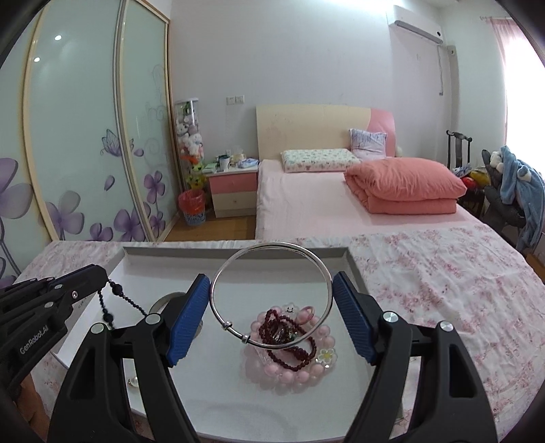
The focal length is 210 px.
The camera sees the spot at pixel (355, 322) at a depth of 0.079 m.
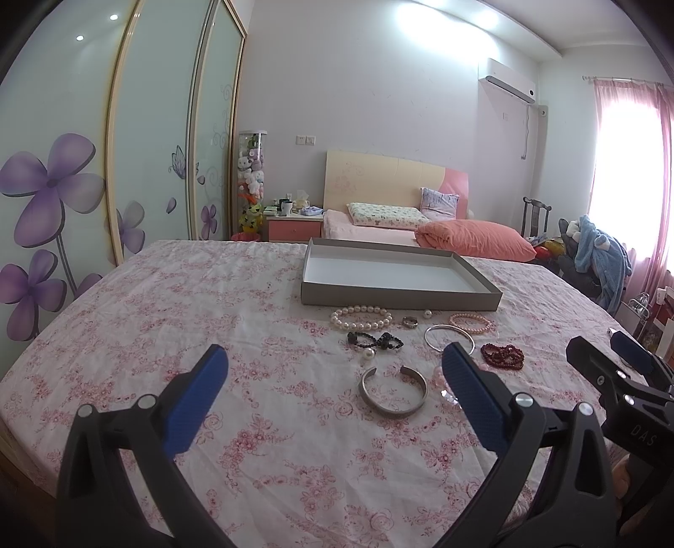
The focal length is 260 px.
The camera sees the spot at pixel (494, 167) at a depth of 2.366 m.
